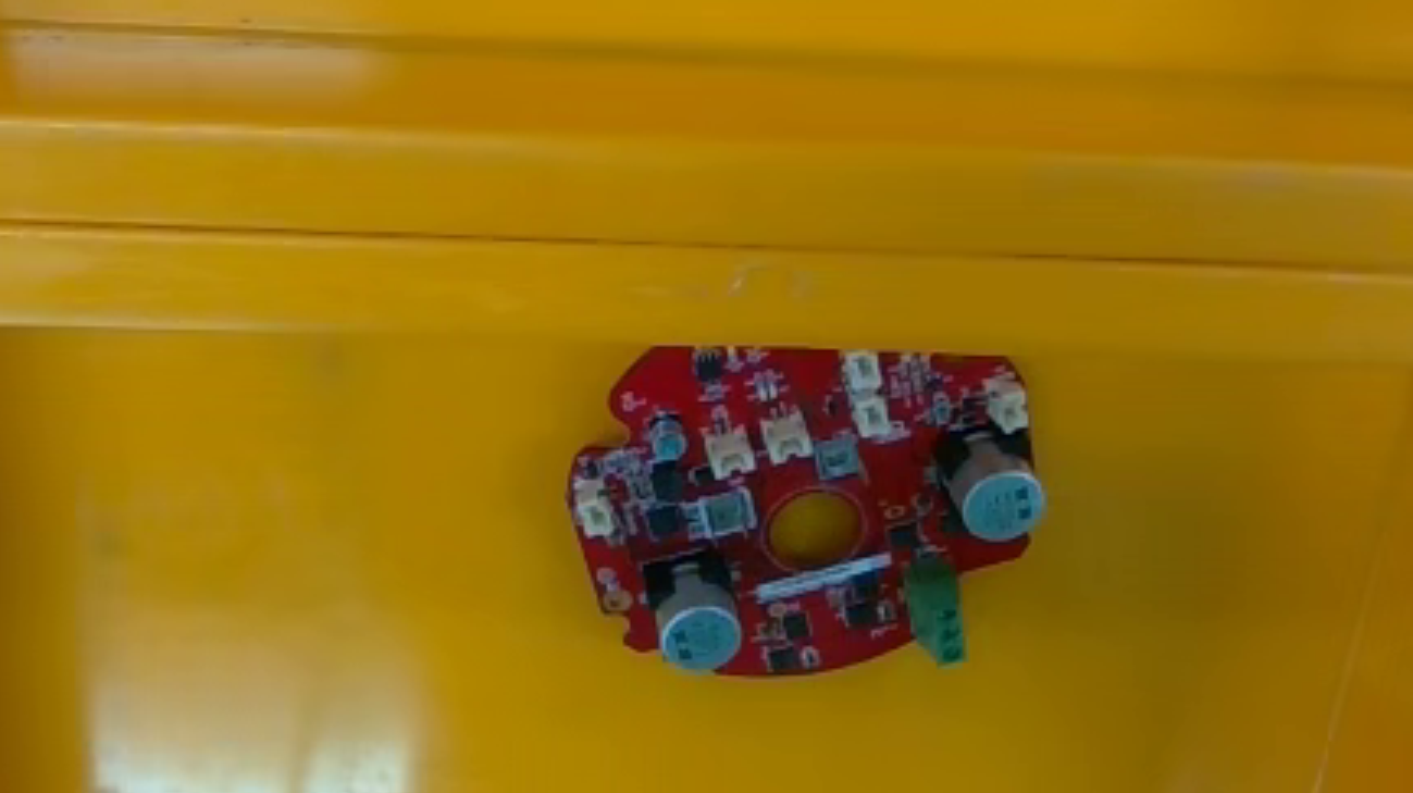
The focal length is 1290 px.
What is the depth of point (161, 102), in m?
0.189
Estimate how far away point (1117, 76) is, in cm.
24.1
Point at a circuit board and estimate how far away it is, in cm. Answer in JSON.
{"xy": [807, 510], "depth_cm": 26.1}
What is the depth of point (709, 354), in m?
0.241
